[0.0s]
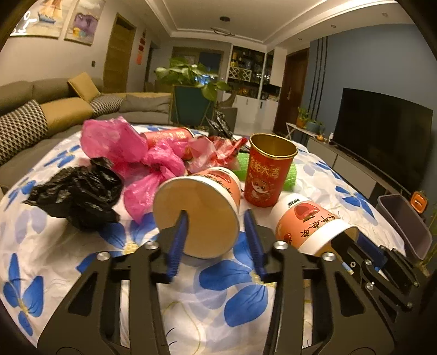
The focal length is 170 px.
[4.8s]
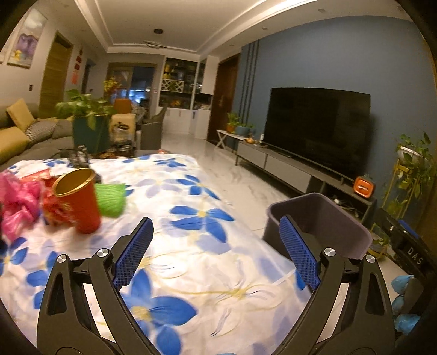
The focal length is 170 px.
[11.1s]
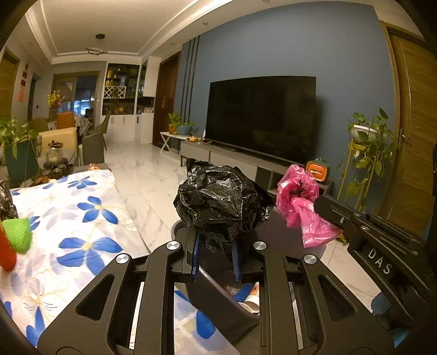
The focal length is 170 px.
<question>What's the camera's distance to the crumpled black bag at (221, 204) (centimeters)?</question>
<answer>About 8 cm</answer>
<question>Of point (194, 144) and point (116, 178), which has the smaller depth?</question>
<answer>Point (116, 178)</answer>
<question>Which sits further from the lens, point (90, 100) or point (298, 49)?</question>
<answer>Point (90, 100)</answer>
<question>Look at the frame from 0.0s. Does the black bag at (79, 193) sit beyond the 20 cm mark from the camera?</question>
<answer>Nope</answer>
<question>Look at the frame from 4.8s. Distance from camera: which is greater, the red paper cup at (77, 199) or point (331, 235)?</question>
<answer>Point (331, 235)</answer>
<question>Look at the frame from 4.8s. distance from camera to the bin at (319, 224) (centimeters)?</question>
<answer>About 41 cm</answer>
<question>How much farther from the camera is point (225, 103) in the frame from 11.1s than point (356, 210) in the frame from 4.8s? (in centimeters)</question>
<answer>88 cm</answer>
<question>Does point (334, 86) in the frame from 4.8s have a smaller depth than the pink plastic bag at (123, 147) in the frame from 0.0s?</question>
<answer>Nope</answer>
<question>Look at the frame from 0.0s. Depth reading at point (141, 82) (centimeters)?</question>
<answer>About 348 cm</answer>
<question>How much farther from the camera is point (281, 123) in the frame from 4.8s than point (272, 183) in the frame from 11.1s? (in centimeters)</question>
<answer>60 cm</answer>
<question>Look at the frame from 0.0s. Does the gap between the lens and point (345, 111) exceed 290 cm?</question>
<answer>Nope</answer>
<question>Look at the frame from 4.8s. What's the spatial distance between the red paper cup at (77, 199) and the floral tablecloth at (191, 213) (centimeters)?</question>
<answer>About 18 cm</answer>
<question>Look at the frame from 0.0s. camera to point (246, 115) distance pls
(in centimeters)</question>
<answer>About 479 cm</answer>
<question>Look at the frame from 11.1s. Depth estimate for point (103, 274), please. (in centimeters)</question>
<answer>About 5 cm</answer>
